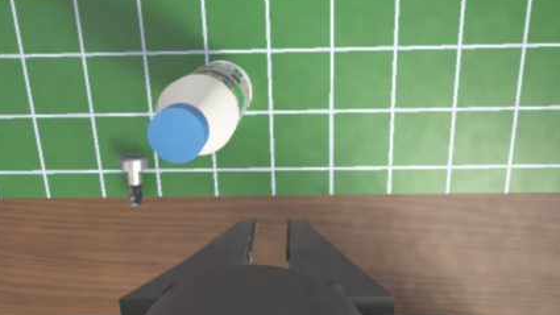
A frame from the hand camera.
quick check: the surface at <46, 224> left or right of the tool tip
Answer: left
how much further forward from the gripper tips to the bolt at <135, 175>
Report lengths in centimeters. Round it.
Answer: 19 cm
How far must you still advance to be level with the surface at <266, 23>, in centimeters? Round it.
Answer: 20 cm
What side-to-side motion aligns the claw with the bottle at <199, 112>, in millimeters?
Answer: left by 42 mm
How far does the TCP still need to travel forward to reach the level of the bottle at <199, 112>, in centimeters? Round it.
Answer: 7 cm
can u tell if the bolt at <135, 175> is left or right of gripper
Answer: left
